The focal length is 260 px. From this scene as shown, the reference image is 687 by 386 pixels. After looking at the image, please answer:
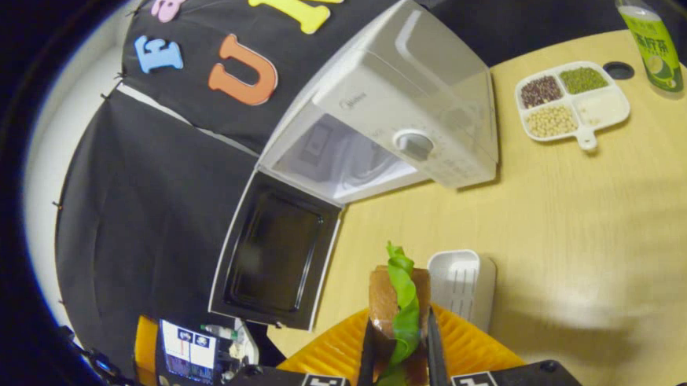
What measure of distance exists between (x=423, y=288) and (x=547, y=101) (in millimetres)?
333

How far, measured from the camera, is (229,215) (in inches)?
44.10

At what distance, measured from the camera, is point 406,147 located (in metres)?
0.244

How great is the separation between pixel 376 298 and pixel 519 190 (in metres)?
0.243

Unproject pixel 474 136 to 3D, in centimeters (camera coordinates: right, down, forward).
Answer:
(14.3, -7.5, 24.8)

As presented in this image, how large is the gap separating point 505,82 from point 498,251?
0.336 m

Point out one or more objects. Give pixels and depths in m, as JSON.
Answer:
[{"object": "sandwich", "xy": [398, 315], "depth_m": 0.107}]

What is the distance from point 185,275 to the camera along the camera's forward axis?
110.4 cm

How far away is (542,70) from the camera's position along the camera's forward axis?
0.884 ft

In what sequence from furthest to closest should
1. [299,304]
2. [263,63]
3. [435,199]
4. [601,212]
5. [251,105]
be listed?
[251,105] → [263,63] → [299,304] → [435,199] → [601,212]

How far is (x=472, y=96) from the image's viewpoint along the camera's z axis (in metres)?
0.271

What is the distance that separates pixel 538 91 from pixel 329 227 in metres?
0.522

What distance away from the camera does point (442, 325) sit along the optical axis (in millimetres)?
101

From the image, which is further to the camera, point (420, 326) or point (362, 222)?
point (362, 222)

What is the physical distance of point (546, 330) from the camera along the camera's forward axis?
142mm

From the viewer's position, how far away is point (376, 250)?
17.32 inches

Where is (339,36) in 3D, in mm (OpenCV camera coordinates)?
(-37, -489, 568)

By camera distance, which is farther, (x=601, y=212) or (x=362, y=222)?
(x=362, y=222)
